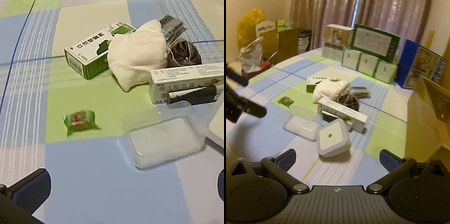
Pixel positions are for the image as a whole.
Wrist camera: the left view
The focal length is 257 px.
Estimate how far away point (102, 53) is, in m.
0.36
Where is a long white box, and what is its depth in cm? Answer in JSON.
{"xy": [195, 81], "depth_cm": 32.5}
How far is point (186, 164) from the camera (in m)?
0.28
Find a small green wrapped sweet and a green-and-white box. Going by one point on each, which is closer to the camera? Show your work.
Small green wrapped sweet: at (80, 122), depth ≈ 30.4 cm
Green-and-white box: at (95, 54), depth ≈ 36.5 cm
Compare the depths: 30.4 < 36.5
Closer to the camera: small green wrapped sweet
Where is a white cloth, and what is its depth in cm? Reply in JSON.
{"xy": [138, 54], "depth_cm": 34.4}
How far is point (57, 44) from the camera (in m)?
0.43
